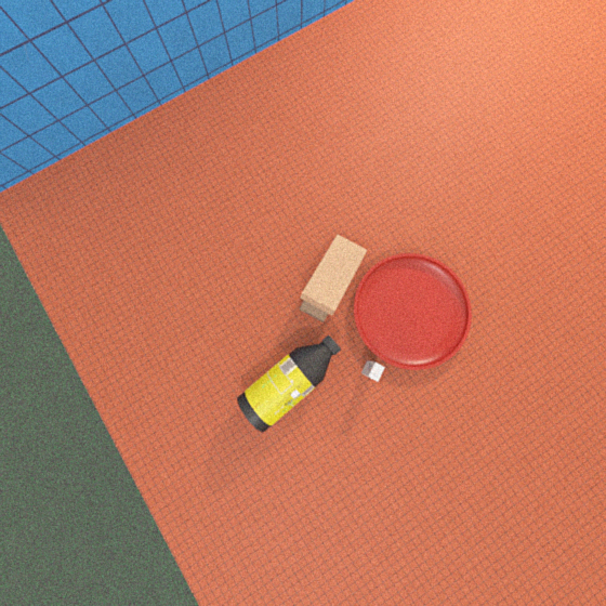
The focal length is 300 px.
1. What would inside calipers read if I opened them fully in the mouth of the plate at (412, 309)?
17.7 cm.
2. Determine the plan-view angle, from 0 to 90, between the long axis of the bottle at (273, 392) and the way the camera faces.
48°.
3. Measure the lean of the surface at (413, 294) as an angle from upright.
90°.
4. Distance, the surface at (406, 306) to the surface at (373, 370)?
13.0 cm.
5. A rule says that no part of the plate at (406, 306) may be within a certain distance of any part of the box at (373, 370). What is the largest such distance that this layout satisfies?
1.1 cm.
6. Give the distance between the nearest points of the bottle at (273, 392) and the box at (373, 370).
4.8 cm.
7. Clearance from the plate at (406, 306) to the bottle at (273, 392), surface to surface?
4.0 cm.
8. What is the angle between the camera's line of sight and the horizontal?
82°.
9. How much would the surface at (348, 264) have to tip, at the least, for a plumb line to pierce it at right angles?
15°.
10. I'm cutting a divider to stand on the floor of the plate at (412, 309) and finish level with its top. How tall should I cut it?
1.4 cm.
